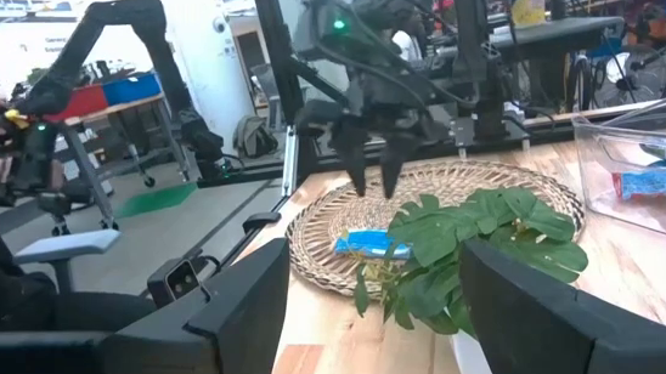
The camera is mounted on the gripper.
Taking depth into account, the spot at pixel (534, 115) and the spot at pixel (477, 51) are 0.268 m apart.
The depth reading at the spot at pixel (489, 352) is 0.090 m.
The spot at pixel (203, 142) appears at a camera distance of 0.886 m.
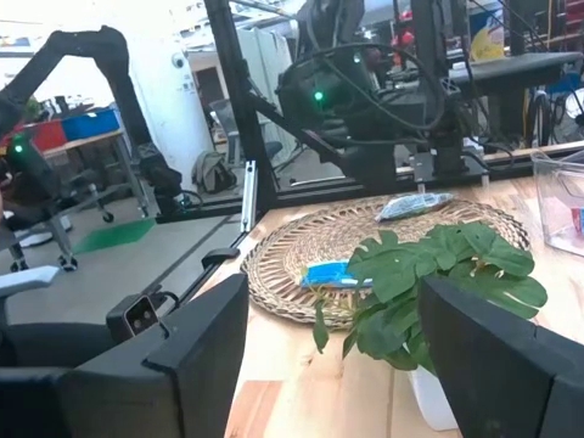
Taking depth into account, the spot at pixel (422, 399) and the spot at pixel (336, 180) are 0.638 m apart.
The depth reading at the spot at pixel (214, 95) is 4.924 m.
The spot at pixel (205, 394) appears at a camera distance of 0.072 m.
